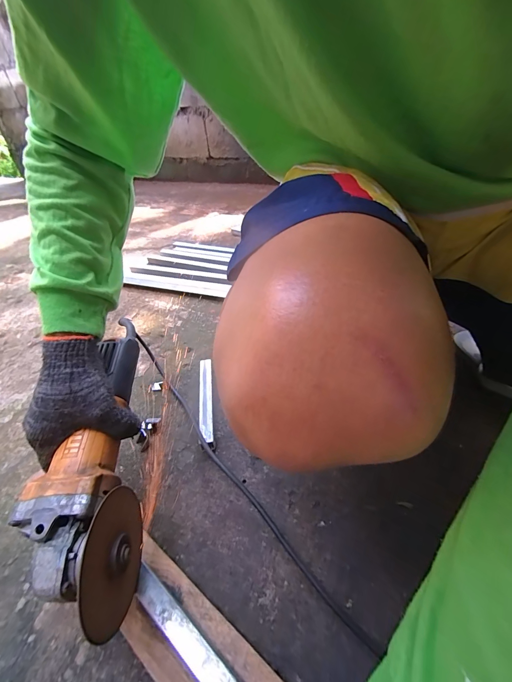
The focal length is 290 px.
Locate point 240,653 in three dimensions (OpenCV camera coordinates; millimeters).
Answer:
(-13, 260, 244)

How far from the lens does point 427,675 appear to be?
0.13 m

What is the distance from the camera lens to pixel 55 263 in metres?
0.29

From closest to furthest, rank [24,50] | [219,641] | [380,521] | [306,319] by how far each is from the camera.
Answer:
[306,319], [24,50], [219,641], [380,521]

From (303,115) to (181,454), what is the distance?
403 millimetres

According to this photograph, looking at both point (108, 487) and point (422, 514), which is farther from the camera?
point (422, 514)

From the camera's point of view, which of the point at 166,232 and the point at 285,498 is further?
the point at 166,232

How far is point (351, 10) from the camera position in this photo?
14.4 cm

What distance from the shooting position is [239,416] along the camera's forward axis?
126 mm

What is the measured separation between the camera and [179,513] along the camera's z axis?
1.147 ft

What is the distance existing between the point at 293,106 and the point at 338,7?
0.08m

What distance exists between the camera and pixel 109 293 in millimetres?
329

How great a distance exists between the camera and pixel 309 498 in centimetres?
34.9

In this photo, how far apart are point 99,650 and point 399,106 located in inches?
18.99

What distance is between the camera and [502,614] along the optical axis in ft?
0.35

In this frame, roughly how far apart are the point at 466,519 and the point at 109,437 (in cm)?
29.9

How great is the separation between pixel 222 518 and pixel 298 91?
16.03 inches

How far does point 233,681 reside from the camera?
0.720ft

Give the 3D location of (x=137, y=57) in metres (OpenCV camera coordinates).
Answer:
(-0.097, -0.231, 0.239)

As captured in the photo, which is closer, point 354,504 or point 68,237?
point 68,237

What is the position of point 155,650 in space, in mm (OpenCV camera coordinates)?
(-86, 265, 251)

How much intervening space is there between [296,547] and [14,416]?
0.49 meters

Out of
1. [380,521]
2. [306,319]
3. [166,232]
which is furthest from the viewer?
[166,232]
